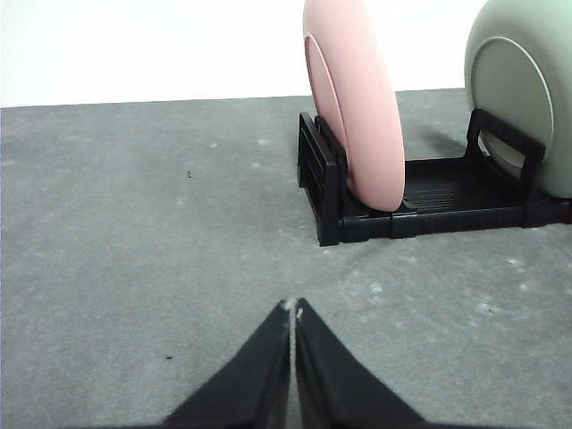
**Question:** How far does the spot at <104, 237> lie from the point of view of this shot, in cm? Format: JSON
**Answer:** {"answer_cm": 35.3}

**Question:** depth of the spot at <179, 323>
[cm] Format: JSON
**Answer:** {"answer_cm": 27.3}

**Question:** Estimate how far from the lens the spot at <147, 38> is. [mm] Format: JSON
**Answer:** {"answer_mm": 636}

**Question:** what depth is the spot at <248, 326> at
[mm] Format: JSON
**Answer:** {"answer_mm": 270}

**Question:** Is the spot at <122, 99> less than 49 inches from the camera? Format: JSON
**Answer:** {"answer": true}

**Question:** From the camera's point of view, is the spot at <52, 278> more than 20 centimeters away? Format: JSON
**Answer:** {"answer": true}

